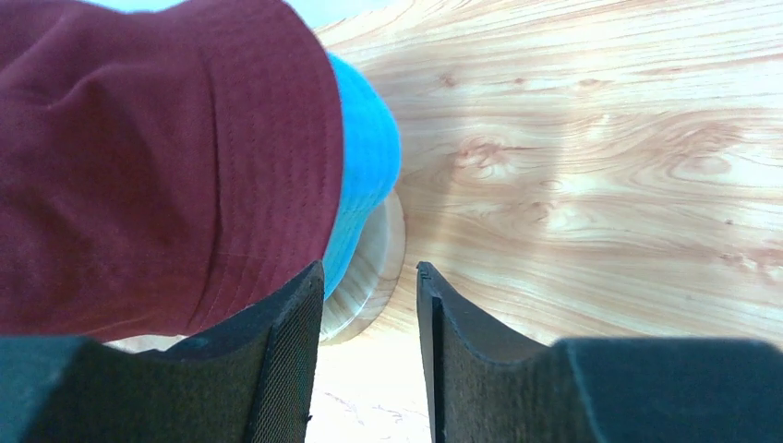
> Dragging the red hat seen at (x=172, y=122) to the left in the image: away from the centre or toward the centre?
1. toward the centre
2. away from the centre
2
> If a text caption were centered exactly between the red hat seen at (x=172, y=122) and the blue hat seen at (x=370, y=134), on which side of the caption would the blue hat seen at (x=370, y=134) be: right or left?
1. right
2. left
1
